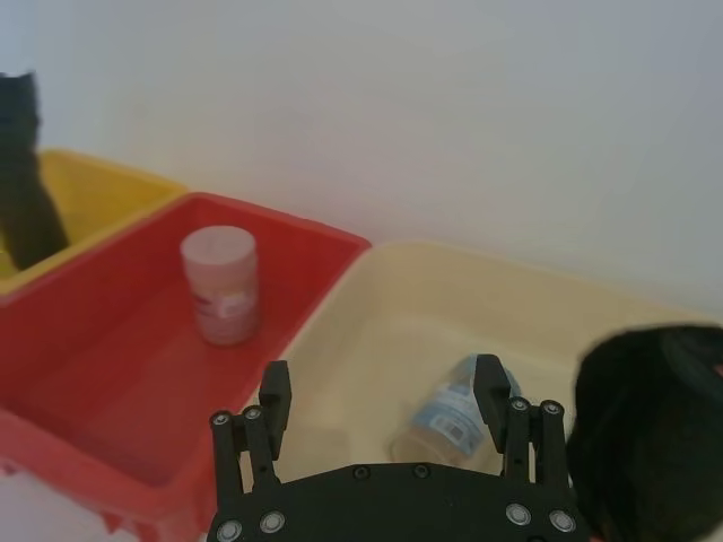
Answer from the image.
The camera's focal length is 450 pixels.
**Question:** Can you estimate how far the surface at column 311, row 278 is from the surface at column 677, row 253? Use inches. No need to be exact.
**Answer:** That's roughly 11 in.

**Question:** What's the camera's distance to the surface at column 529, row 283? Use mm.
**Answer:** Its depth is about 298 mm.

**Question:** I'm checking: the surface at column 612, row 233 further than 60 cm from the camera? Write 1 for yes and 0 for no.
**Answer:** 0

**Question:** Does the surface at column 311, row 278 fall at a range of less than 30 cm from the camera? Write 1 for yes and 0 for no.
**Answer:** 0

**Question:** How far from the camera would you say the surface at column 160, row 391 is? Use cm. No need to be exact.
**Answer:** 30 cm or so.

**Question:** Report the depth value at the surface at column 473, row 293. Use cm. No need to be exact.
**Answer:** 32 cm.

